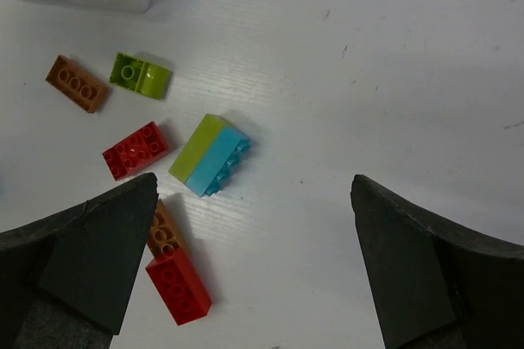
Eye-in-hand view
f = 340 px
- Find the depth of the orange-brown brick at (66, 76). Answer in a sentence.
- In camera coordinates, the orange-brown brick at (66, 76) has a depth of 14.0 in.
- How far should you strafe to line up with the orange-brown brick at (66, 76)? Answer in a sentence.
- With respect to the gripper tips, the lateral displacement of the orange-brown brick at (66, 76) is 8.1 in to the left.
